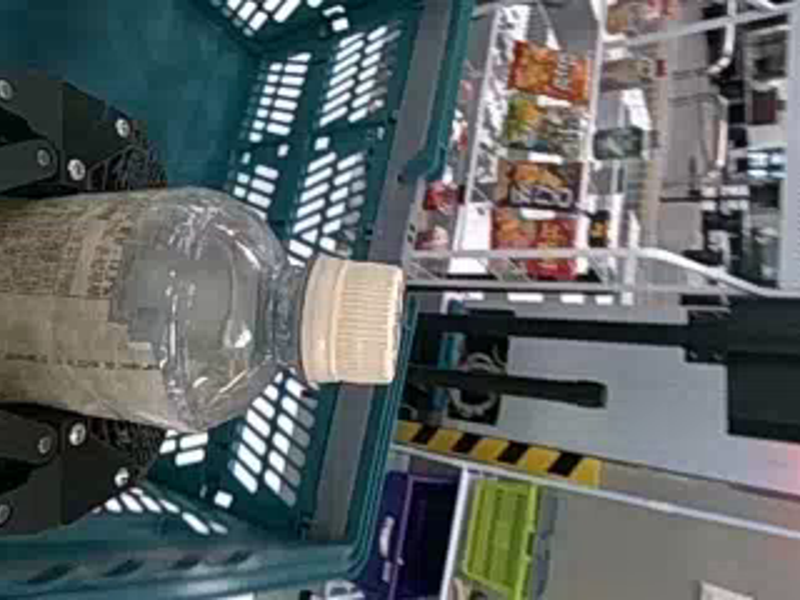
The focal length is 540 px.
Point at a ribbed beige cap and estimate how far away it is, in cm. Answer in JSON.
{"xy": [356, 291], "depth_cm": 13.9}
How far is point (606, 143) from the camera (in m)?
1.180
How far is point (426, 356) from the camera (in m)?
2.296
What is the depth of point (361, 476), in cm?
33.0
